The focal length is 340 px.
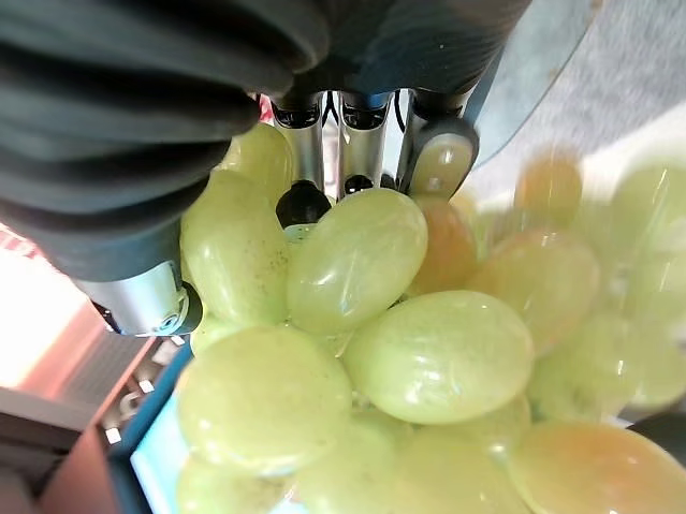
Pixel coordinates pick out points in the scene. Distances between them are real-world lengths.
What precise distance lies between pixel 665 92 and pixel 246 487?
1060 mm

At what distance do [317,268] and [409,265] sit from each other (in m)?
0.02

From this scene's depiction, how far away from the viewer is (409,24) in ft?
0.20

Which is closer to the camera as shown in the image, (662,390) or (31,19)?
(31,19)

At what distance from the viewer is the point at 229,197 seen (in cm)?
7.1

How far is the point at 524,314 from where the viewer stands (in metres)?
0.08

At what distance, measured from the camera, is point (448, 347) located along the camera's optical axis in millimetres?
65

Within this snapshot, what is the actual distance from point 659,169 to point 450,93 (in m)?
0.08

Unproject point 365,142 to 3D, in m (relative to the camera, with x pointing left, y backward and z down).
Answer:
(-0.008, -0.121, -0.040)

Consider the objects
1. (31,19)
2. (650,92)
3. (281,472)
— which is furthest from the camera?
(650,92)

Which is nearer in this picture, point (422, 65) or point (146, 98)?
point (146, 98)

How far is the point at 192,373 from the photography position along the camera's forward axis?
0.221 feet

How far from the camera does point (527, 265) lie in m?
0.08

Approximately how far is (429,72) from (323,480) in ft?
0.28

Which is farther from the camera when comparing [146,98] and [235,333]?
[235,333]

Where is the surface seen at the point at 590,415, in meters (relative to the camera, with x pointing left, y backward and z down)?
(-0.054, -0.075, 0.035)

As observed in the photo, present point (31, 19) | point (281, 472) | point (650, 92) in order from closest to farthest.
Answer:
point (31, 19) → point (281, 472) → point (650, 92)

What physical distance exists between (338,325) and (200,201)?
3.8 centimetres

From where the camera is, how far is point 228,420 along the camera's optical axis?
0.06 metres

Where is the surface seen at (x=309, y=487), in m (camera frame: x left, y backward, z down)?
(0.006, -0.063, 0.044)

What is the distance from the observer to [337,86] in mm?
80

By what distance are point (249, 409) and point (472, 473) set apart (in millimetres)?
46

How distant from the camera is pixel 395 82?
0.08m
